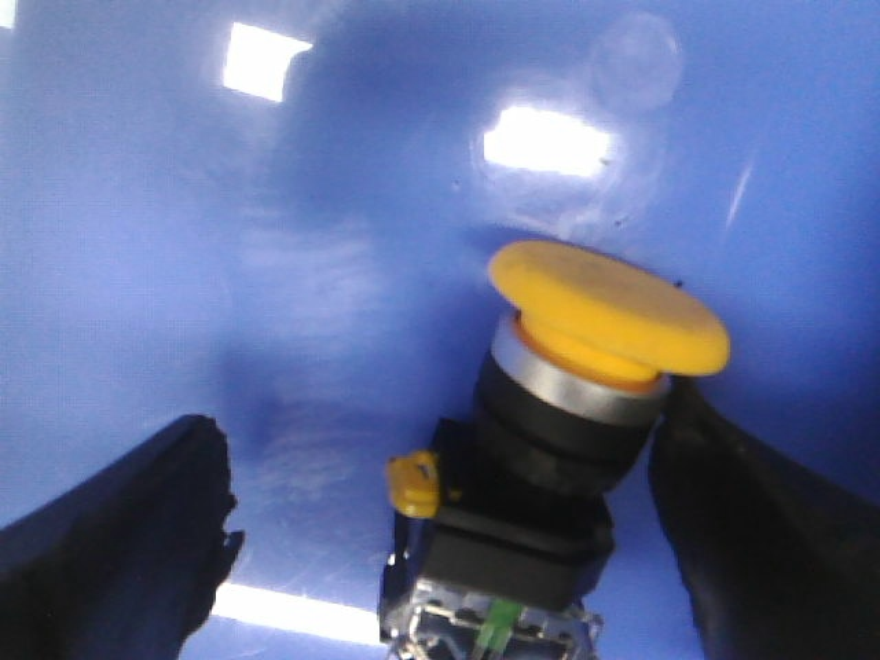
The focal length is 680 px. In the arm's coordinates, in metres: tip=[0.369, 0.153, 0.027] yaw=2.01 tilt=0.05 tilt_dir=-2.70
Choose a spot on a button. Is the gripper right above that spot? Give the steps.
Button: at (578, 414)
Spot straight below the gripper: (438, 495)
Gap right in the image ≈ 0.020 m
Gap up in the image ≈ 0.022 m
Image right, in the arm's axes = (cos(yaw), sin(yaw)) = (cos(2.01), sin(2.01)) = (-0.425, 0.905)
Image up, in the arm's axes = (-sin(yaw), cos(yaw)) = (-0.905, -0.425)
Move = gap right × image right + gap up × image up = 0.020 × (-0.425, 0.905) + 0.022 × (-0.905, -0.425) = (-0.028, 0.009) m
Target = tip + move = (0.369, 0.153) + (-0.028, 0.009) = (0.341, 0.162) m
Length of the move = √((-0.028)² + 0.009²) = 0.029 m
Lined up (within 0.02 m)? 0.029 ≥ 0.02, so no
